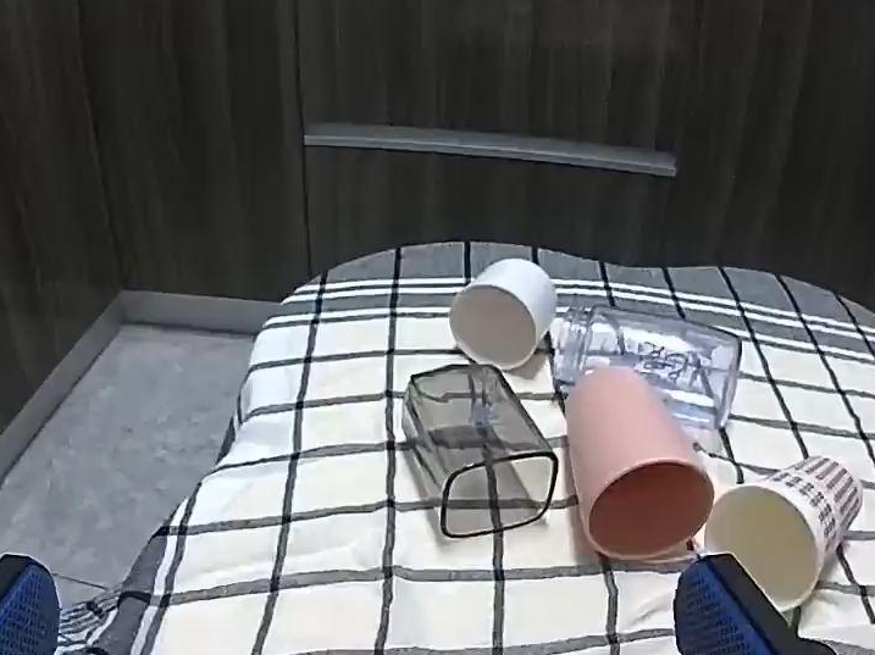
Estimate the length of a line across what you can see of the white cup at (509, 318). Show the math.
Physical size: about 6.6 cm
Endpoints: (471, 280), (537, 346)
Apparent size = sqrt((537 - 471)^2 + (346 - 280)^2) = 93 px
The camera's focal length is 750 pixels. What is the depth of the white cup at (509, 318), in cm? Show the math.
Depth = focal length * physical size / apparent size = 750 * 6.6 / 93 = 53.2 cm
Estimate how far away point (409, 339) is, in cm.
57.9
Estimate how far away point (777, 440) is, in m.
0.47
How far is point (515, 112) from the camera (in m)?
1.09
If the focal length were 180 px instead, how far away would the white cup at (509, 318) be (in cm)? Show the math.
Depth = focal length * physical size / apparent size = 180 * 6.6 / 93 = 12.8 cm
